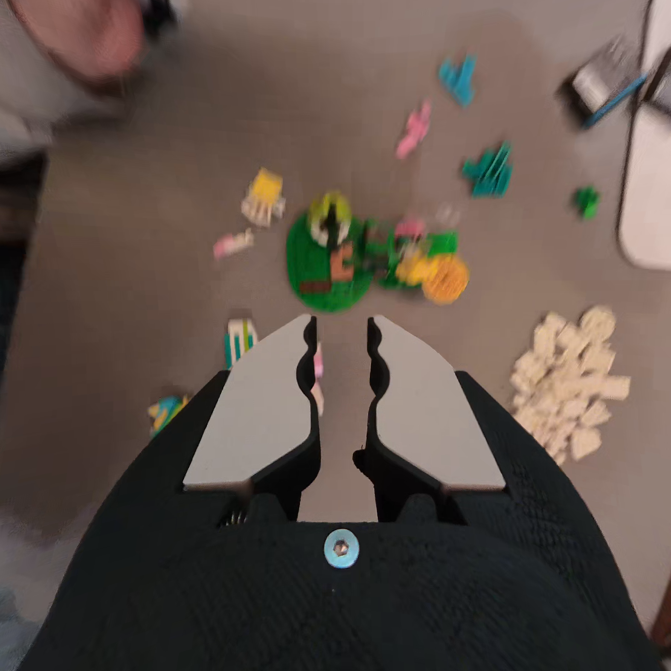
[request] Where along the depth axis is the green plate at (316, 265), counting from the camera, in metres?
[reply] ~0.225 metres
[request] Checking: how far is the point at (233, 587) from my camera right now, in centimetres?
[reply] ~4.6 centimetres
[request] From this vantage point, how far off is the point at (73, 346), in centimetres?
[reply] ~23.1 centimetres
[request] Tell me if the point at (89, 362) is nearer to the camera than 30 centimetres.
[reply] Yes
